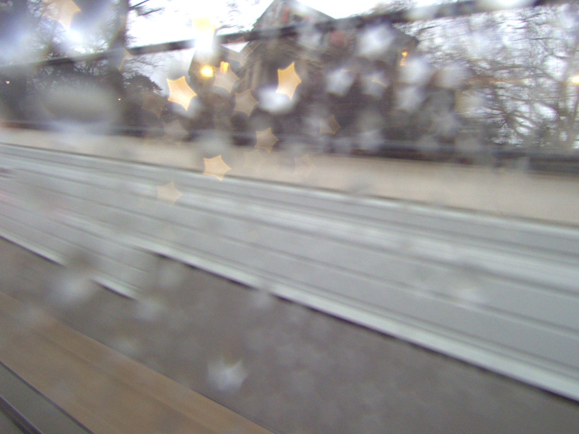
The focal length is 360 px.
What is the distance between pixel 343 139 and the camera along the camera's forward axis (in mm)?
2508

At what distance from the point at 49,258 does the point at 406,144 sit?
436 centimetres

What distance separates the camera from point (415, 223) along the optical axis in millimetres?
2107

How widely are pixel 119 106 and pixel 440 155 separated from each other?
6.99m

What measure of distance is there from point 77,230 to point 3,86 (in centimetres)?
374

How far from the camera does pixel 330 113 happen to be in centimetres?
244

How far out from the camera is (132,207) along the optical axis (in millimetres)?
3603

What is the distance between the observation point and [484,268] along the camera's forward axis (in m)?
1.86

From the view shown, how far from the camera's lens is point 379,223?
2.22m

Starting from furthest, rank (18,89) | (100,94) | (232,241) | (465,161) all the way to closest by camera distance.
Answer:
(465,161) > (18,89) > (100,94) > (232,241)

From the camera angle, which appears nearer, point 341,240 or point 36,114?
point 341,240

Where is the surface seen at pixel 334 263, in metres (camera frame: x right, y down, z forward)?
(0.30, 0.30, 2.33)

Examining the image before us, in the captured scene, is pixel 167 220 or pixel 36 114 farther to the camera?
pixel 36 114

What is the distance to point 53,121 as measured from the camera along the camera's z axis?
5138 millimetres

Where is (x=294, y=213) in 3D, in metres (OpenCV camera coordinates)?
(0.04, -0.02, 2.55)

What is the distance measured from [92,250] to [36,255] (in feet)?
4.48

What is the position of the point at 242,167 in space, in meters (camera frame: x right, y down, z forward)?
(-1.57, -1.60, 12.30)

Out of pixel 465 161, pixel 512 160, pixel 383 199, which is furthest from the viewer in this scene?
pixel 465 161

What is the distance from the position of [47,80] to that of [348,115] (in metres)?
4.80

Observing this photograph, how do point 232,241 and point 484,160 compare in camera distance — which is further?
point 484,160

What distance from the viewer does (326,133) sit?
102 inches

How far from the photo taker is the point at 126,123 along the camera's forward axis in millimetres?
4022

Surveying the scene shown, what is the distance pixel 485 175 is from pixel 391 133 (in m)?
6.91
